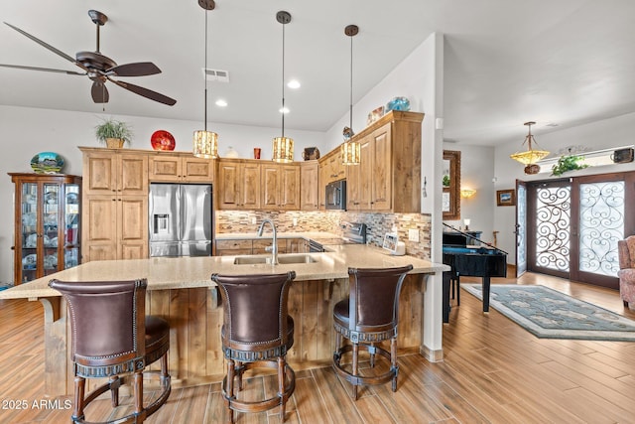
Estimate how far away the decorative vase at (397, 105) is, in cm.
300.3
